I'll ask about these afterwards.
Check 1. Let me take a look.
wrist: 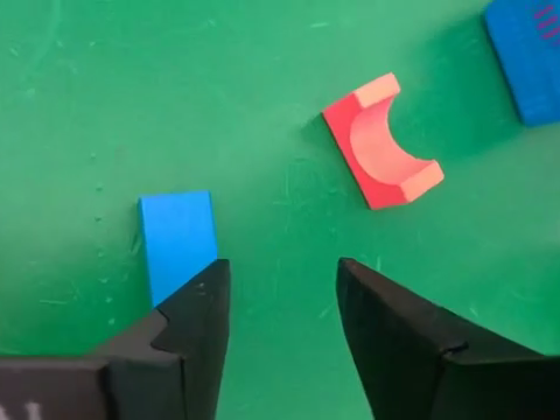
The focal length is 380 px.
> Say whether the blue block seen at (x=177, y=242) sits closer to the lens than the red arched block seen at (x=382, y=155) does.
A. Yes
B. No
A. Yes
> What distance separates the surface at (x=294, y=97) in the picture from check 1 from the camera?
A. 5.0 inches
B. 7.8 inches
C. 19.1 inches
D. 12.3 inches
B. 7.8 inches
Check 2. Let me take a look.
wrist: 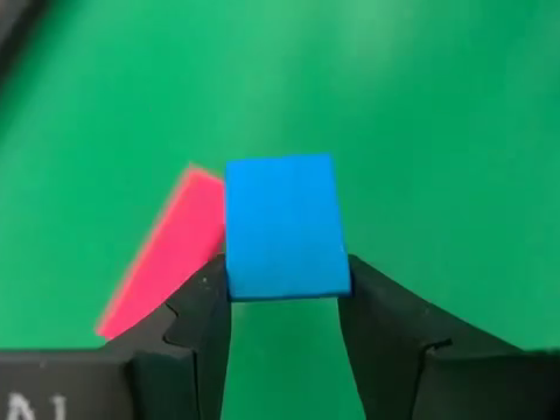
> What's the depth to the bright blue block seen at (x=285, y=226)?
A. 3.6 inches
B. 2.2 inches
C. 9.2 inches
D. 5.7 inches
A. 3.6 inches
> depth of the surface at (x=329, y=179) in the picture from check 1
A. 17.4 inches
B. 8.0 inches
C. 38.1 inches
B. 8.0 inches
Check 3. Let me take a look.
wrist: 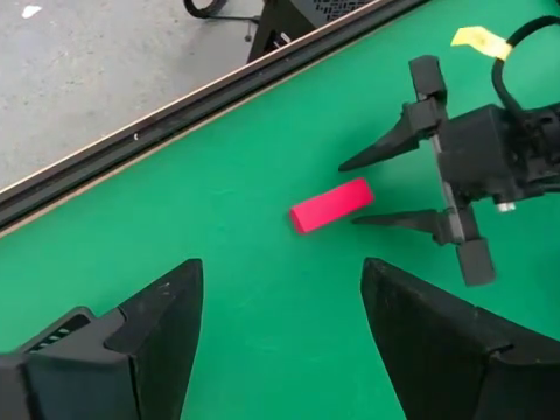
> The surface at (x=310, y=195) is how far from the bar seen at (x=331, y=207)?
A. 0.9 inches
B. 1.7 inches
A. 0.9 inches
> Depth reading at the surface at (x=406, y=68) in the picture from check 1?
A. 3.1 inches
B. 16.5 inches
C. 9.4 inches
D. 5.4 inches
C. 9.4 inches
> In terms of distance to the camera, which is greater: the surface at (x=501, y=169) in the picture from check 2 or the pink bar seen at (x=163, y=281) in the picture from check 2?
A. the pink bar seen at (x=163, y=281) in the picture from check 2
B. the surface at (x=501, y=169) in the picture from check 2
B. the surface at (x=501, y=169) in the picture from check 2
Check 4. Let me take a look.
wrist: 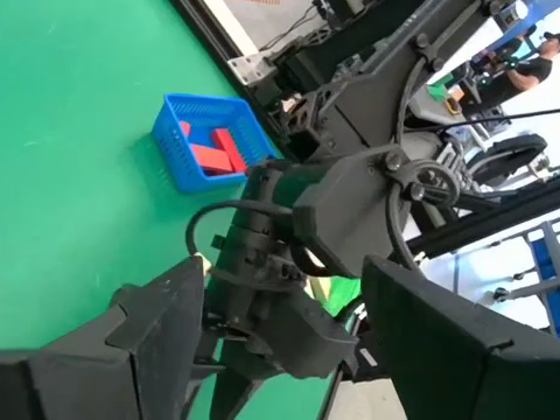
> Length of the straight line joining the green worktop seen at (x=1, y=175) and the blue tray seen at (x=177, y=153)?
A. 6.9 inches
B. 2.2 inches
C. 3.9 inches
A. 6.9 inches
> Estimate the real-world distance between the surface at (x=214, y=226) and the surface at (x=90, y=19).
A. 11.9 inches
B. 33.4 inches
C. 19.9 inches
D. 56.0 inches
A. 11.9 inches
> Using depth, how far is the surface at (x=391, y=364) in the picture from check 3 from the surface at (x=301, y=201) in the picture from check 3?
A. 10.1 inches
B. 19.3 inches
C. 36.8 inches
A. 10.1 inches
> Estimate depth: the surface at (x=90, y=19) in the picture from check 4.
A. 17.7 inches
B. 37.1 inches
A. 17.7 inches
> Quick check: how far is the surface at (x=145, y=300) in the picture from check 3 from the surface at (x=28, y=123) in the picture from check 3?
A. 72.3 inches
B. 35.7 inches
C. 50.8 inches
C. 50.8 inches
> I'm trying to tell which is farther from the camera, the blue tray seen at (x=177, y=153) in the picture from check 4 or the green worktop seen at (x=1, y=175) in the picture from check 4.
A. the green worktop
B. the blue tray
B. the blue tray
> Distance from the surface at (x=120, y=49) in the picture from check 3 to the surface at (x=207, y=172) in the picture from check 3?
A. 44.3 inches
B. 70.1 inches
A. 44.3 inches
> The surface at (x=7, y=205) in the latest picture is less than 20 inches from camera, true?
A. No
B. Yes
B. Yes
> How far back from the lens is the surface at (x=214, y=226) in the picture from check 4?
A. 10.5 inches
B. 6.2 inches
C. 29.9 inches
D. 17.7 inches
D. 17.7 inches
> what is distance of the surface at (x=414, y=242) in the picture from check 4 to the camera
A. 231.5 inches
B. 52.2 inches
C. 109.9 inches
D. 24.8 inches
D. 24.8 inches
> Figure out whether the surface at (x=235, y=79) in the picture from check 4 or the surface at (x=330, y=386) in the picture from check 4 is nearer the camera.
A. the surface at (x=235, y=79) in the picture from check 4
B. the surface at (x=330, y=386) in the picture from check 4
B. the surface at (x=330, y=386) in the picture from check 4
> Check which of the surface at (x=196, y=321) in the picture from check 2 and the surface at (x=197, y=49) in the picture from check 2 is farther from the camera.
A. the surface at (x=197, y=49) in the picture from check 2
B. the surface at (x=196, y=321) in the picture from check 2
A. the surface at (x=197, y=49) in the picture from check 2
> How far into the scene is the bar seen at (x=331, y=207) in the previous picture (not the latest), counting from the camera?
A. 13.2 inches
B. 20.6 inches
A. 13.2 inches
